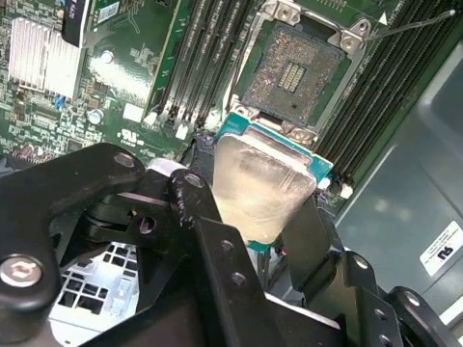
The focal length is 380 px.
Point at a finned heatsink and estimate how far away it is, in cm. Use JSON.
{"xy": [44, 64], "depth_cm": 25.3}
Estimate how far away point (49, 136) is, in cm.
29.2
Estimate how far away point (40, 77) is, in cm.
25.8
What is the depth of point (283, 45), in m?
0.250
